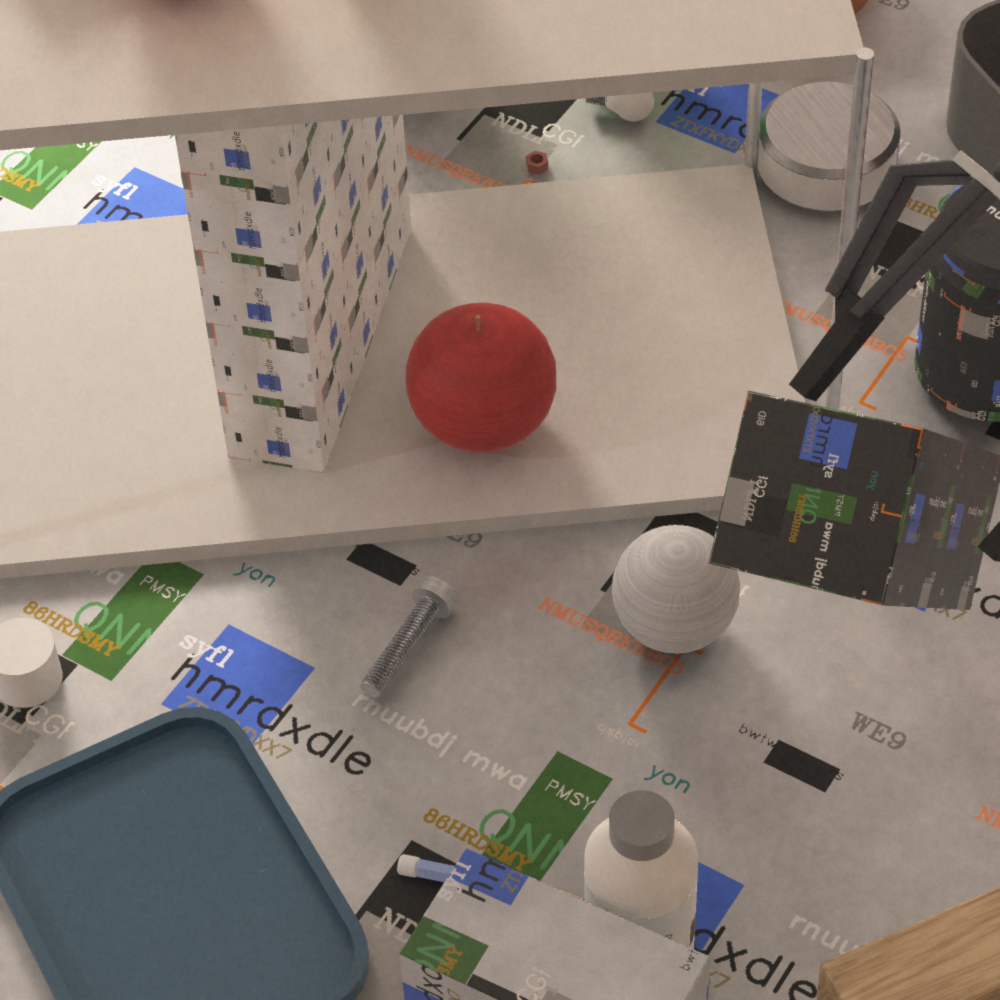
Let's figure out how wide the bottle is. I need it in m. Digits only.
0.05
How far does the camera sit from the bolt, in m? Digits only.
1.44
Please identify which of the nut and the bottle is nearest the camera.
bottle
